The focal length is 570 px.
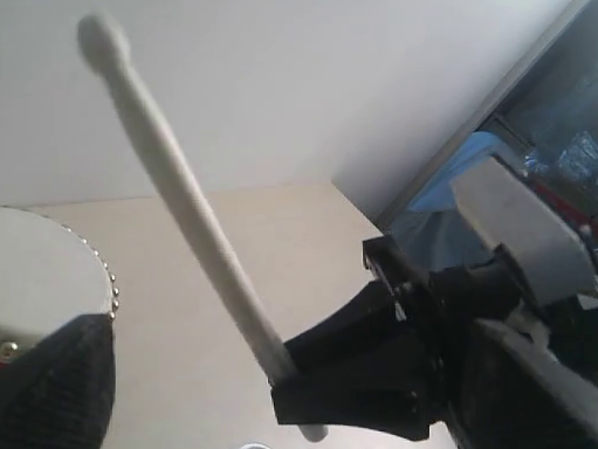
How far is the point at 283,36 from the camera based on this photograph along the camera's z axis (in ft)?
2.12

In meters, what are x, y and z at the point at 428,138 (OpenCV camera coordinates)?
(0.318, -0.211, 1.409)

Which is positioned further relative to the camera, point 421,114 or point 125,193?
point 421,114

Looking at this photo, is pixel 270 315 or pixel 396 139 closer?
pixel 270 315

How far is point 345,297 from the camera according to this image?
0.81 meters

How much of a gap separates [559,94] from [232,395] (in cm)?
362.8

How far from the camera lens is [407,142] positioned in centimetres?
130.7

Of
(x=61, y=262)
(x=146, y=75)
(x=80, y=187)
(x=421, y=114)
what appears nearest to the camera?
(x=61, y=262)

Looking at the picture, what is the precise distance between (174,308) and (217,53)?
0.860ft

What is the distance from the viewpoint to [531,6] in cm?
119.8

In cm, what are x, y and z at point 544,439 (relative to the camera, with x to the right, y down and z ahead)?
(3.8, 3.3, 9.1)

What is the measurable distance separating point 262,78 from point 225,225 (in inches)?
7.84

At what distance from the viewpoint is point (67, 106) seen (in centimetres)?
49.5

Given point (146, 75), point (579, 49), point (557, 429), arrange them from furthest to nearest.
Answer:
point (579, 49) > point (146, 75) > point (557, 429)

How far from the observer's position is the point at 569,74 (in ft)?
11.68

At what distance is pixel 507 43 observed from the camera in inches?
50.47

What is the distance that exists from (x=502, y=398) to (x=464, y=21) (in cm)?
100.2

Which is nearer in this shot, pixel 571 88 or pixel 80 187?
pixel 80 187

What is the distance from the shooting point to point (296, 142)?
0.88m

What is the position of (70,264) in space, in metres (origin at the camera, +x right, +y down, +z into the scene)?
(-0.148, 0.026, 0.374)

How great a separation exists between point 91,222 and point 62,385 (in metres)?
0.53

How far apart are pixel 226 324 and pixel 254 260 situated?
14.5 centimetres

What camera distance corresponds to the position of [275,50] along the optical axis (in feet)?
2.15
